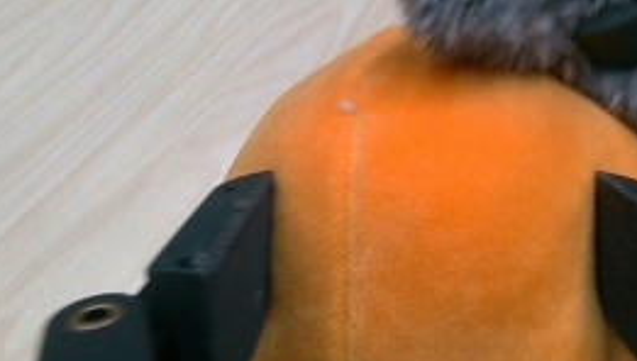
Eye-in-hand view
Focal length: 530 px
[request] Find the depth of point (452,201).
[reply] 8cm
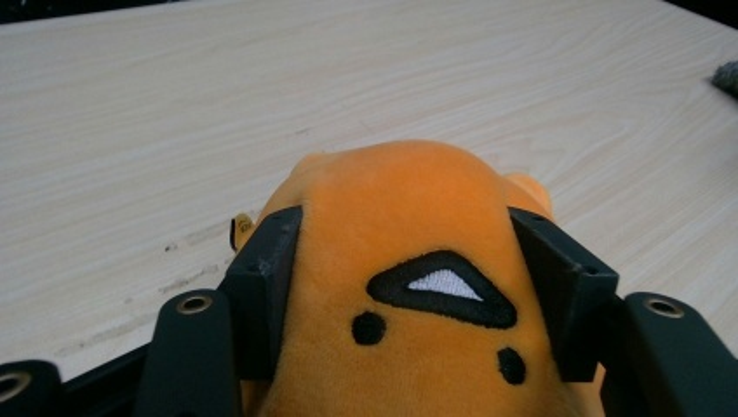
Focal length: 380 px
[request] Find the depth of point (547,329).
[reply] 8cm
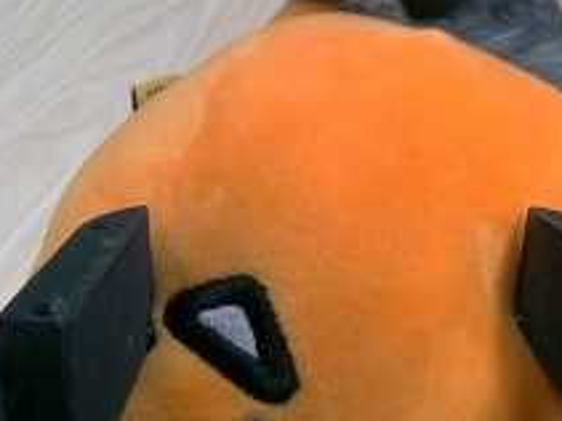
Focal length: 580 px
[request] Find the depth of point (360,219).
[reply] 10cm
